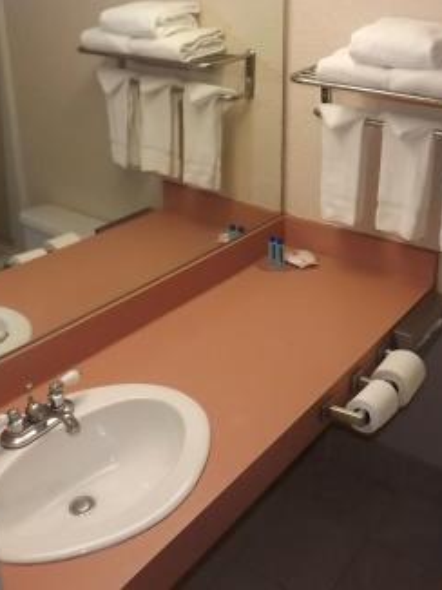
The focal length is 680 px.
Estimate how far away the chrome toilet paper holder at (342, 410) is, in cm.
148.7
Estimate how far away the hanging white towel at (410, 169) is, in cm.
171.2
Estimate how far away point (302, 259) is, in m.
2.060
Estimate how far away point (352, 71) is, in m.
1.597
